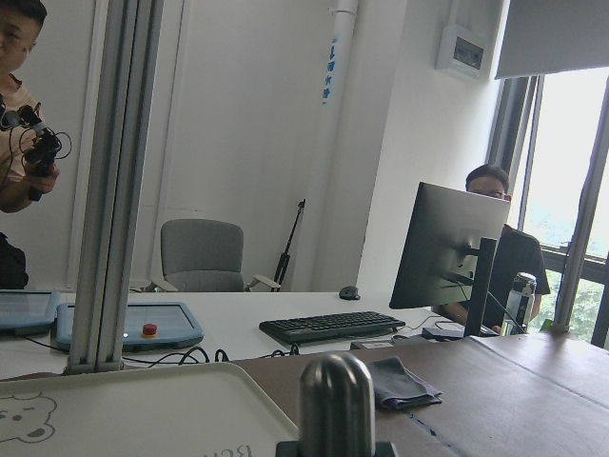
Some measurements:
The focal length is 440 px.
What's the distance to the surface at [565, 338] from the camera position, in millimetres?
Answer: approx. 1199 millimetres
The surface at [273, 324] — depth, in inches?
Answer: approx. 45.8 inches
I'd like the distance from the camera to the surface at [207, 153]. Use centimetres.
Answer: approx. 262.7 centimetres
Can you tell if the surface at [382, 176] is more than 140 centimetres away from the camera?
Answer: yep
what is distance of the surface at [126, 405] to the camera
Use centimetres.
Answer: approx. 54.7 centimetres
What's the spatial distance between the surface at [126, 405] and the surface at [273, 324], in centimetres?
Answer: approx. 63.2 centimetres
